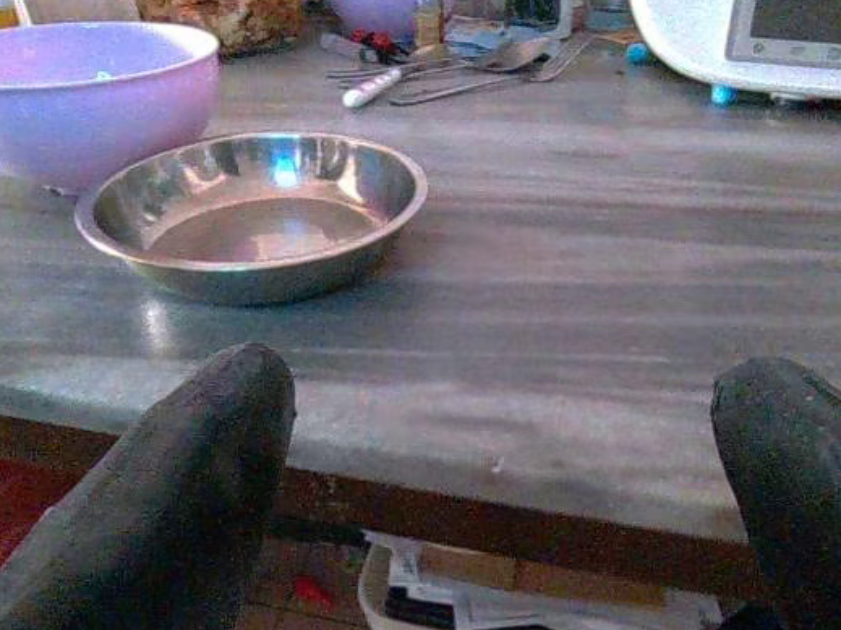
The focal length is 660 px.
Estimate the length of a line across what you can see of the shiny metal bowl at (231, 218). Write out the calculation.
Real size ≈ 13.1 cm
Endpoints: (76, 218), (410, 218)
Size in the image = 410 - 76 = 334 px
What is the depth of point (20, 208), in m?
0.365
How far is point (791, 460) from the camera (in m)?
0.078
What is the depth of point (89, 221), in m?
0.255
